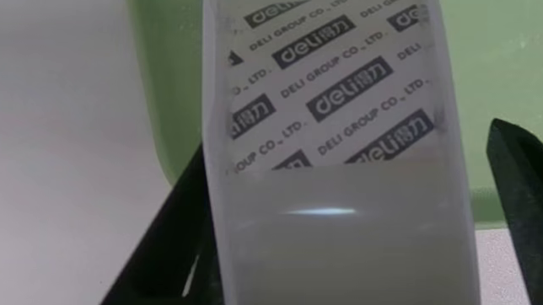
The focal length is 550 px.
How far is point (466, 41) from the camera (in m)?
0.165
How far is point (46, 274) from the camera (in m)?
0.202
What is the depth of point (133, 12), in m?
0.168
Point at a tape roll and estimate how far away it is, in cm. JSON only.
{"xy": [338, 184], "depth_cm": 7.8}
